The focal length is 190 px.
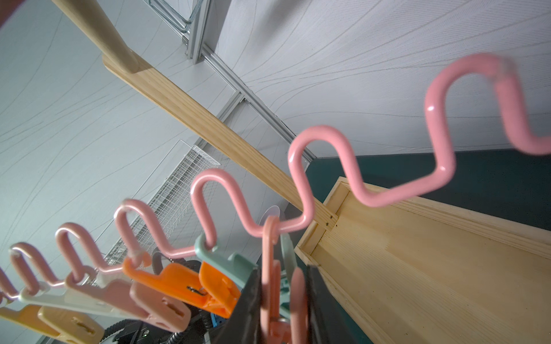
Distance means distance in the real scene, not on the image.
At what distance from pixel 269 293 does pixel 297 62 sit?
0.49m

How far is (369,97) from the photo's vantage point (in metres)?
0.45

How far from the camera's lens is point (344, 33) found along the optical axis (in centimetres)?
35.8

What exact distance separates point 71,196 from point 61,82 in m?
0.28

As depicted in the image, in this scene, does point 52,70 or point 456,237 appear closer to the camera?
point 456,237

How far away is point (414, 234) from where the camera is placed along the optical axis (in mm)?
379

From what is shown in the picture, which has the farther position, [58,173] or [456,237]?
[58,173]

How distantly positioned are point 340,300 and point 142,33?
33.13 inches

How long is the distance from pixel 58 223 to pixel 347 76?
791mm

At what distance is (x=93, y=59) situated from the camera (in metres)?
0.52

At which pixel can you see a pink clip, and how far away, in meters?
(269,286), 0.085 meters

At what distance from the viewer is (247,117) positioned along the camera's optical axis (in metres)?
0.74

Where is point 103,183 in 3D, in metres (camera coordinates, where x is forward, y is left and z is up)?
(0.536, 0.496, -0.041)

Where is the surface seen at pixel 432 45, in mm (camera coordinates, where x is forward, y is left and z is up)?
(300, -234, 178)

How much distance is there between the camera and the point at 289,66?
0.50 m

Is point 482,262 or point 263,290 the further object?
point 482,262

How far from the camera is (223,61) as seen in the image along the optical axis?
661 millimetres

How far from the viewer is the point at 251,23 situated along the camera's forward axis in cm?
46.5
